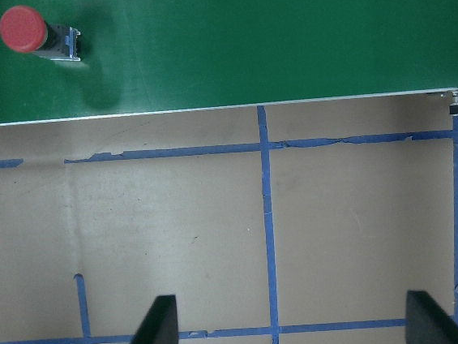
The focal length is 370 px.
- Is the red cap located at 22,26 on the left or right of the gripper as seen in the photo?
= left
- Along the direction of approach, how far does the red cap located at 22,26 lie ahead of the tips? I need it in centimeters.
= 16.3
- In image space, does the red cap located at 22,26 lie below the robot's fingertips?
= no
